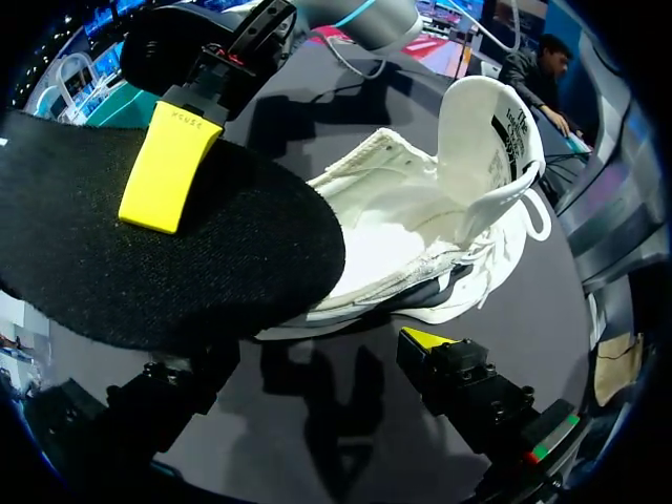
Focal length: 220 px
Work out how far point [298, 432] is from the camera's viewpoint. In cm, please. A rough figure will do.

14 cm.

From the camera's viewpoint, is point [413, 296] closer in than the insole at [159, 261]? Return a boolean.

False

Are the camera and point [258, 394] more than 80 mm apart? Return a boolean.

True

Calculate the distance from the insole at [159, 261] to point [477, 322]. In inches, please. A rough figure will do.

9 in.

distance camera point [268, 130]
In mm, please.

289 mm.

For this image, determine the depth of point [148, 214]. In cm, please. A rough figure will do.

5 cm.

